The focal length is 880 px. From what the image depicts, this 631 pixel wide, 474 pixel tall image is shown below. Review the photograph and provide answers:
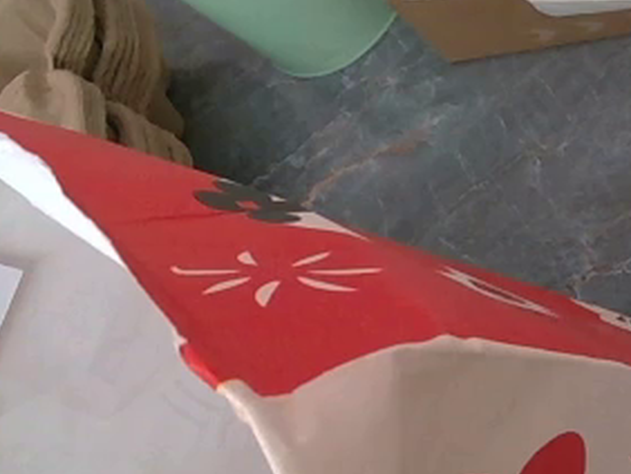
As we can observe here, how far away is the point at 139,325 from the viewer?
0.18 m

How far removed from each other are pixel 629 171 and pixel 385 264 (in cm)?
26.9

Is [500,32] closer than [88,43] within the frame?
Yes

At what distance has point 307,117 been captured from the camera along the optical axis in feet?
1.55

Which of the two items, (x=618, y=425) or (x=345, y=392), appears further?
(x=618, y=425)

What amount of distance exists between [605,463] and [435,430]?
4.3 centimetres

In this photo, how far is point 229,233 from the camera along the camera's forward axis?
0.10 m

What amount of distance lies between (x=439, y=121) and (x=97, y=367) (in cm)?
26.6

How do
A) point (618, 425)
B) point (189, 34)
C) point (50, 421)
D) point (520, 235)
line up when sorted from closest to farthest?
point (618, 425) < point (50, 421) < point (520, 235) < point (189, 34)

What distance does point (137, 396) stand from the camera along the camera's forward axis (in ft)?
0.62

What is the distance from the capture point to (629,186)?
348 millimetres

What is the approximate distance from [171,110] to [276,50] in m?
0.09

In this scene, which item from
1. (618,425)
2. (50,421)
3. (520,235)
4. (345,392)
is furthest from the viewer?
(520,235)

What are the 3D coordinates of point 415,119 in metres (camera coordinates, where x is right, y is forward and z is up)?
(0.049, 0.428, 0.056)

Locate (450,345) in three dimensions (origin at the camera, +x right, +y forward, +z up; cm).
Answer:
(1.4, 8.8, -1.1)

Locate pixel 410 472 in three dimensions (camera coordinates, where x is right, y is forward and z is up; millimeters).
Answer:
(9, 84, -23)

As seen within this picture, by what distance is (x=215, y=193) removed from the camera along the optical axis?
0.12m

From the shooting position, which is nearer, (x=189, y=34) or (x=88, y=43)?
(x=88, y=43)

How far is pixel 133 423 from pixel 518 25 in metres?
0.26

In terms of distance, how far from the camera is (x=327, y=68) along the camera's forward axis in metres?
0.47

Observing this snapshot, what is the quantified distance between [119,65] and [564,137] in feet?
0.77

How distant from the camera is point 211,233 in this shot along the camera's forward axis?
101 millimetres

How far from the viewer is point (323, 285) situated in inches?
3.74
